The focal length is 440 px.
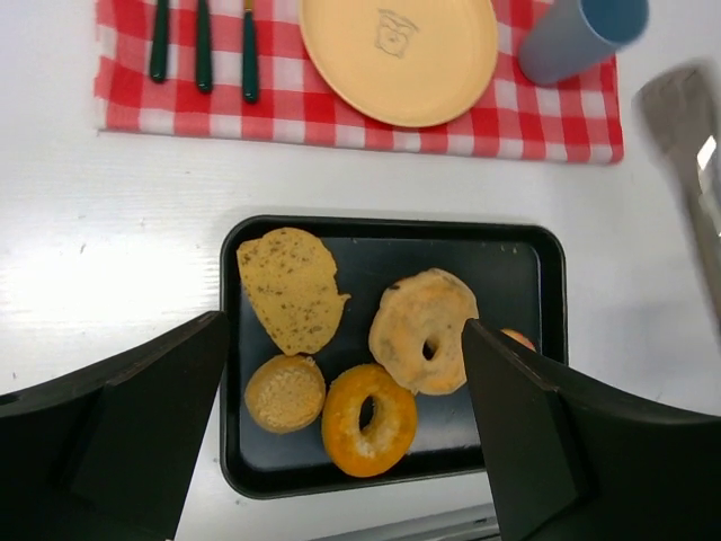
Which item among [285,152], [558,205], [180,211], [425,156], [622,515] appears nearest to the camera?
[622,515]

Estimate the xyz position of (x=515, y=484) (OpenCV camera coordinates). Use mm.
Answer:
(35, 48, 100)

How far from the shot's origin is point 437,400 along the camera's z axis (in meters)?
0.436

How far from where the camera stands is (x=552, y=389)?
3.36 inches

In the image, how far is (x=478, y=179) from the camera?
45.8 cm

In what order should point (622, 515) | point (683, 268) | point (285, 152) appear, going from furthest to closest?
1. point (683, 268)
2. point (285, 152)
3. point (622, 515)

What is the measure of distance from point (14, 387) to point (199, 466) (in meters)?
0.158

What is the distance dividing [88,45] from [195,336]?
370 millimetres

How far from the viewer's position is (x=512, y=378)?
0.103 meters

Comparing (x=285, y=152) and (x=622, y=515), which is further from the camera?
(x=285, y=152)

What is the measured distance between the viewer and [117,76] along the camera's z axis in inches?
14.13

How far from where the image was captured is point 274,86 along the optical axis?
401 mm

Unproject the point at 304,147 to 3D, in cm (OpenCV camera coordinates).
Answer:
(-5.2, -11.9, 41.1)

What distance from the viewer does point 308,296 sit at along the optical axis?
0.382m

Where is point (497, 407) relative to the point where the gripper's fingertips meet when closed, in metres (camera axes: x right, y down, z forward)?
(0.041, 0.017, -0.036)

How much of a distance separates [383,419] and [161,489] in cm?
30.6

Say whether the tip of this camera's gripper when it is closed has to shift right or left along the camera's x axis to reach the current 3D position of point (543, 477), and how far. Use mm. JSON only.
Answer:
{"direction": "right", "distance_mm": 42}

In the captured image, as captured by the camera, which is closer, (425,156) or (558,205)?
(425,156)

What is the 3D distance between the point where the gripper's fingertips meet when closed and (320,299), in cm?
23.8

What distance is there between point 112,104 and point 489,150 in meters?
0.347

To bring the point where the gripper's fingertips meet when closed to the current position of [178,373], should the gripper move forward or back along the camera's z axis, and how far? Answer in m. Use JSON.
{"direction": "back", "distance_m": 0.040}

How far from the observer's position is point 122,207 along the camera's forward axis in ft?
1.210

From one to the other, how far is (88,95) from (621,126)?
1.767 feet

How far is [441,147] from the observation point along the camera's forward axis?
43.5cm

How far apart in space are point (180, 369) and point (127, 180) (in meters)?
0.317

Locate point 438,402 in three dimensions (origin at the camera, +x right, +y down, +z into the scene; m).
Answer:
(0.077, 0.127, 0.437)

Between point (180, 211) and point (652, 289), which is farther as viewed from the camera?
point (652, 289)
